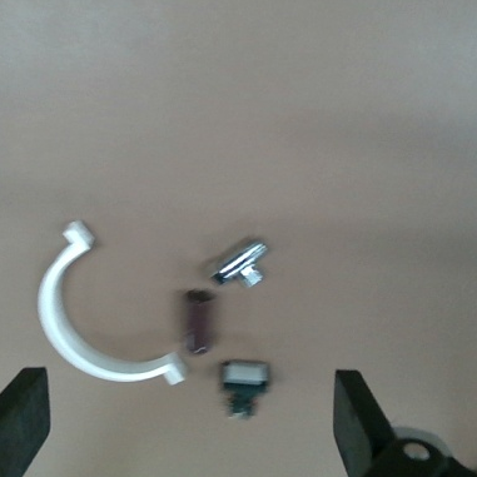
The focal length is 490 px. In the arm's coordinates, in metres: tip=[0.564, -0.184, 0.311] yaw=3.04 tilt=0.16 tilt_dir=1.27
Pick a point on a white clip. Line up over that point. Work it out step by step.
White clip: pixel (58, 324)
Where the gripper would land: (221, 197)
Offset right in the picture ≈ -0.174 m
Offset up in the picture ≈ -0.133 m
Picture right, in the arm's axes = (cos(yaw), sin(yaw)) = (cos(3.04), sin(3.04)) = (-0.995, 0.101)
Picture up, in the arm's axes = (-sin(yaw), cos(yaw)) = (-0.101, -0.995)
Move = offset right · picture right + offset up · picture up = -0.174 · (-0.995, 0.101) + (-0.133) · (-0.101, -0.995) = (0.187, 0.115) m
Target = tip + move = (0.564, -0.184) + (0.187, 0.115) = (0.751, -0.069) m
Distance to move = √(0.187² + 0.115²) = 0.220 m
Lined up before moving (within 0.02 m)? 0.220 ≥ 0.02, so no
